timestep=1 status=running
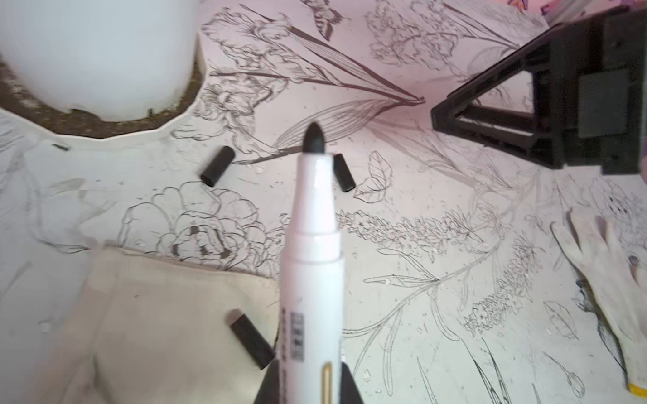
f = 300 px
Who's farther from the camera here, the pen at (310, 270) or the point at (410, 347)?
The point at (410, 347).

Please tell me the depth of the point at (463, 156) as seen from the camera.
Around 39.6 centimetres.

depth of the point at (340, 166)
Around 29.7 centimetres.

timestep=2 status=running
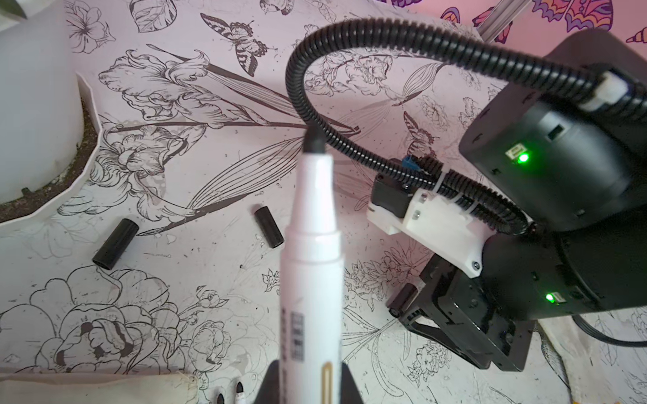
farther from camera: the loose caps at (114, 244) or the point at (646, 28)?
The point at (646, 28).

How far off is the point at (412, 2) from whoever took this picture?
Around 61.8 centimetres.

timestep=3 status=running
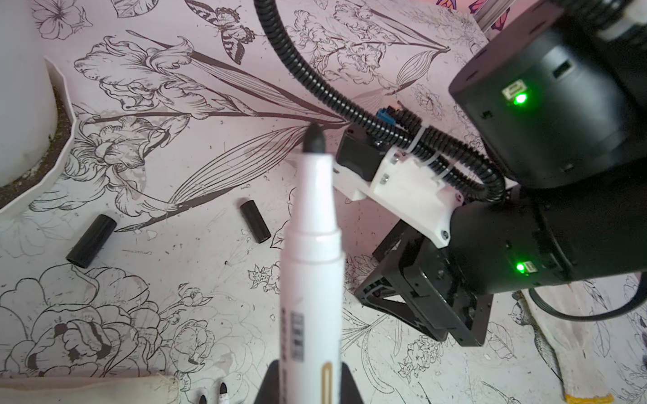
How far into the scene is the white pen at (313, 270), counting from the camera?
Around 5.8 centimetres.

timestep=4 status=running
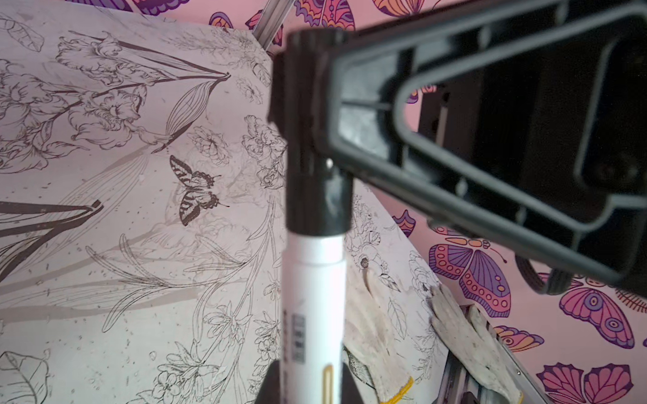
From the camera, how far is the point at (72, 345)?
Around 21.8 centimetres.

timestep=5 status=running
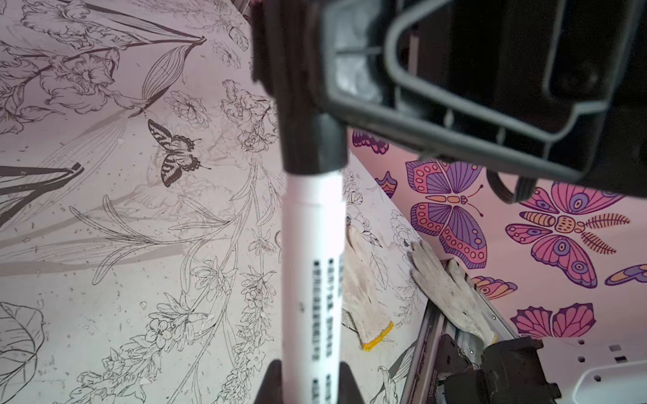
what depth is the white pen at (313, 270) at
Around 5.9 centimetres.

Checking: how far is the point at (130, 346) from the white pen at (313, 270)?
Around 26.1 centimetres.

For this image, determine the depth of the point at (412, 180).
Around 67.4 centimetres.

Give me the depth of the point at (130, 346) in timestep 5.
Around 24.2 centimetres.

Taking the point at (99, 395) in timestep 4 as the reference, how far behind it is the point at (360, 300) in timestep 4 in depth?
Around 22.4 centimetres.

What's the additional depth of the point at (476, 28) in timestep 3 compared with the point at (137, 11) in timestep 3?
Around 38.5 centimetres.

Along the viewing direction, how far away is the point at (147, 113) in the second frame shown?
Around 27.3 centimetres.

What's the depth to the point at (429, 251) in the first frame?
Around 31.2 centimetres.

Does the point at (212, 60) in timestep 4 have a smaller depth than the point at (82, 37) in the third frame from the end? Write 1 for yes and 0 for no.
0

